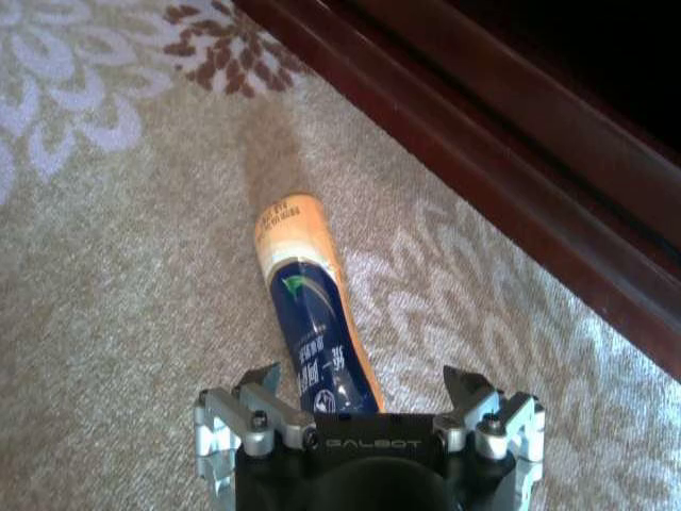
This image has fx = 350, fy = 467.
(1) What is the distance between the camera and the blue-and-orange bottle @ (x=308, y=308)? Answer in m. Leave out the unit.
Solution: 0.25
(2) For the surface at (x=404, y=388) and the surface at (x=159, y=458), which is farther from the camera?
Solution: surface at (x=404, y=388)
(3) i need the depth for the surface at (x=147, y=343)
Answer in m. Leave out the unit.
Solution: 0.28
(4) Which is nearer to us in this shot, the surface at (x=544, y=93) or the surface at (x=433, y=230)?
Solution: surface at (x=544, y=93)
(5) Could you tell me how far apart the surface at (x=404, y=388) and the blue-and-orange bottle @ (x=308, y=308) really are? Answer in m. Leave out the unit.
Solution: 0.11
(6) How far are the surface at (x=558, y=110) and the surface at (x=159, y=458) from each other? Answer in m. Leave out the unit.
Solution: 0.39
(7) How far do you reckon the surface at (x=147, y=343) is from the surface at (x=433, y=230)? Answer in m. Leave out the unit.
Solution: 0.28
